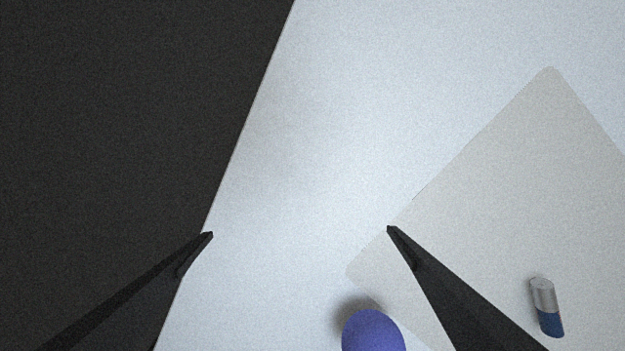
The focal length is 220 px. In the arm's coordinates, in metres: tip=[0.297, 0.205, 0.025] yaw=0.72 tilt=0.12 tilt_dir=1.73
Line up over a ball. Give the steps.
Ball: at (371, 332)
Where the gripper would land: (299, 191)
Error right in the picture ≈ 0.065 m
Error up in the picture ≈ -0.135 m
Picture right, in the arm's axes = (cos(yaw), sin(yaw)) = (cos(0.72), sin(0.72)) = (0.752, 0.659)
Picture up, in the arm's axes = (-sin(yaw), cos(yaw)) = (-0.659, 0.752)
Move = error right × picture right + error up × picture up = 0.065 × (0.752, 0.659) + (-0.135) × (-0.659, 0.752) = (0.138, -0.059) m
Goal = tip + move = (0.297, 0.205) + (0.138, -0.059) = (0.435, 0.146) m
Length of the move = √(0.138² + (-0.059)²) = 0.150 m
Lined up before moving (within 0.02 m)? 0.150 ≥ 0.02, so no
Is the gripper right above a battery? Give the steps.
Battery: at (547, 307)
Where the gripper would land: (299, 191)
Error right in the picture ≈ 0.284 m
Error up in the picture ≈ -0.148 m
Picture right, in the arm's axes = (cos(yaw), sin(yaw)) = (cos(0.72), sin(0.72)) = (0.752, 0.659)
Picture up, in the arm's axes = (-sin(yaw), cos(yaw)) = (-0.659, 0.752)
Move = error right × picture right + error up × picture up = 0.284 × (0.752, 0.659) + (-0.148) × (-0.659, 0.752) = (0.311, 0.076) m
Goal = tip + move = (0.297, 0.205) + (0.311, 0.076) = (0.608, 0.281) m
Length of the move = √(0.311² + 0.076²) = 0.320 m
Lined up (within 0.02 m)? 0.320 ≥ 0.02, so no
